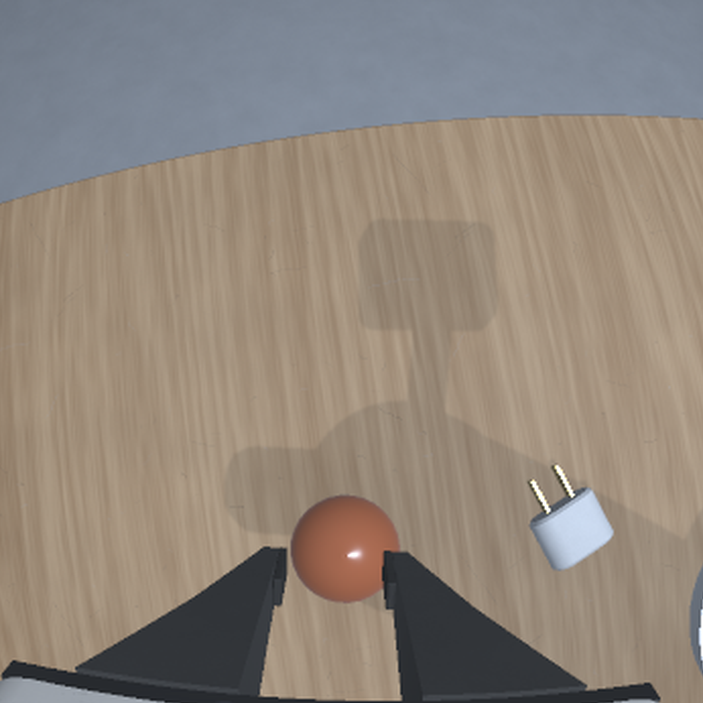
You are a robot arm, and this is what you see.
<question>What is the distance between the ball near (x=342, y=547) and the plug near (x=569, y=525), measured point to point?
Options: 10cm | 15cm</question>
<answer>10cm</answer>
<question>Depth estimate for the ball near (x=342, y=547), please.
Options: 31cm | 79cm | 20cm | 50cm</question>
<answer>20cm</answer>
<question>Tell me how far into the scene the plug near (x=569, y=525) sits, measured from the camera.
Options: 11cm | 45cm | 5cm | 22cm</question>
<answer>22cm</answer>
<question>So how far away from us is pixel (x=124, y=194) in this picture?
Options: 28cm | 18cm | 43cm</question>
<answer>28cm</answer>
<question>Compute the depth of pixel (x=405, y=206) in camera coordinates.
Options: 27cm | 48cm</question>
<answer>27cm</answer>
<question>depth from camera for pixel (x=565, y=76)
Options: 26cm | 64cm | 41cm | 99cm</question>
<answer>99cm</answer>
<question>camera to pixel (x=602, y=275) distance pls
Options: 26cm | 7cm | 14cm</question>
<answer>26cm</answer>
